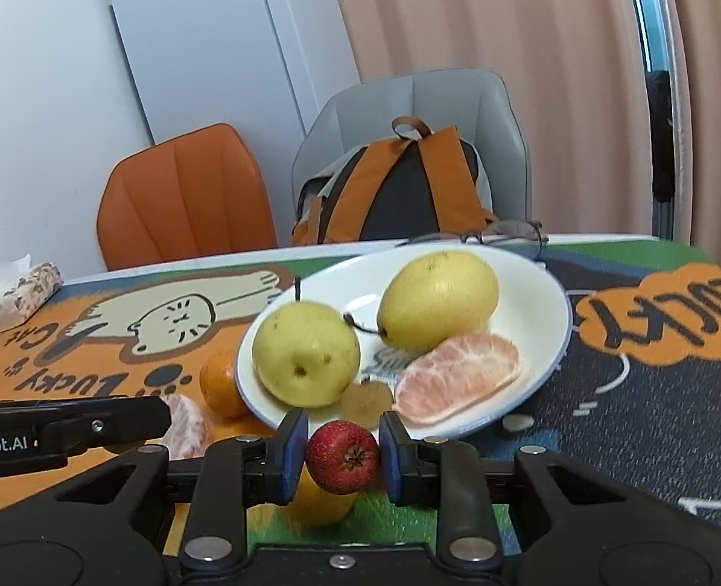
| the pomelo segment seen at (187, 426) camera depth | 246 mm. |
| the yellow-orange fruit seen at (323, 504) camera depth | 187 mm. |
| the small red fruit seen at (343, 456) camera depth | 120 mm. |
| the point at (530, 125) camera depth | 1296 mm. |
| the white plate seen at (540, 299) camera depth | 264 mm. |
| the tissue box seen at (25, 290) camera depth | 579 mm. |
